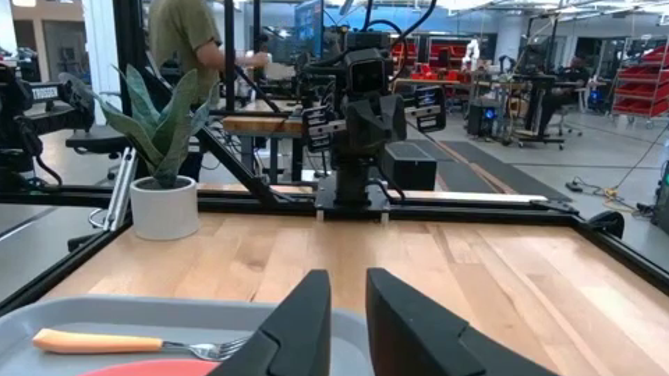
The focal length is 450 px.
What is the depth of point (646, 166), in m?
4.294
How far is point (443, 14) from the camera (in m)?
4.955
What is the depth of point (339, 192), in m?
0.774
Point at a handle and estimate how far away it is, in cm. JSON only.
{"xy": [63, 343], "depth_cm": 39.4}
